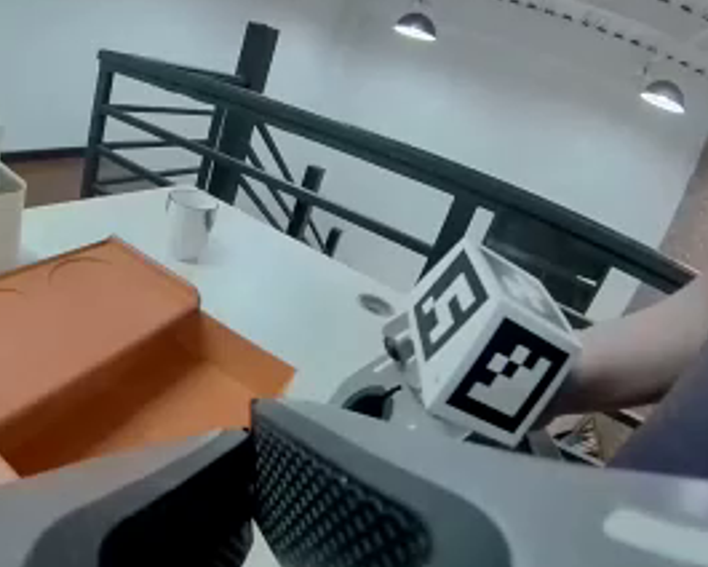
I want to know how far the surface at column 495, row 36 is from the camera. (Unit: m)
3.546 m or so.

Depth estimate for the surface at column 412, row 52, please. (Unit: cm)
I'd say 379.7 cm.

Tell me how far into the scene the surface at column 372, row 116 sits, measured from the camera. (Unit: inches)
The depth is 160.7 in.

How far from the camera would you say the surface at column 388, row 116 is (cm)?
404.2 cm.

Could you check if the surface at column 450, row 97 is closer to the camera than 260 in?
Yes.

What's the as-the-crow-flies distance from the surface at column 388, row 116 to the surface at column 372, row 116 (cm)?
Approximately 17.0 cm.

